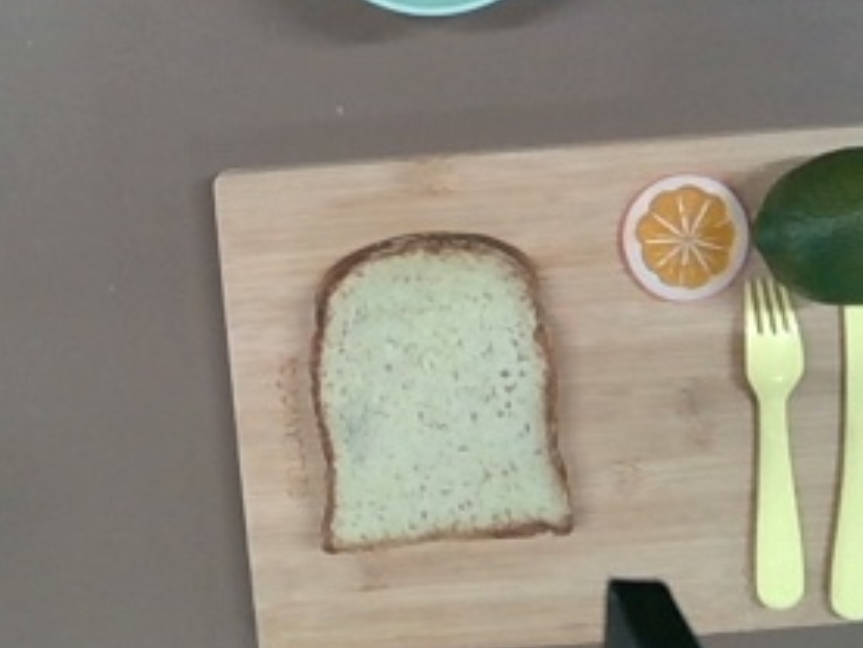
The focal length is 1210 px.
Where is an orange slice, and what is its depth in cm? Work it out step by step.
Position in the image: (683, 225)
Opposite edges: (685, 176), (685, 300)
Apparent size = 300 - 176 = 124 px
Physical size ≈ 5.7 cm
Depth = focal length · physical size / apparent size = 1210 · 5.7 / 124 = 55.6 cm
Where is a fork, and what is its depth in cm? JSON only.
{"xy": [774, 350], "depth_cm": 54.3}
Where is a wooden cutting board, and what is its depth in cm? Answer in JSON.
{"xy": [655, 384], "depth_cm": 55.6}
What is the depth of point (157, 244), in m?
0.567
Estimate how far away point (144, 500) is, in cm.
58.3
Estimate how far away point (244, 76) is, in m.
0.556
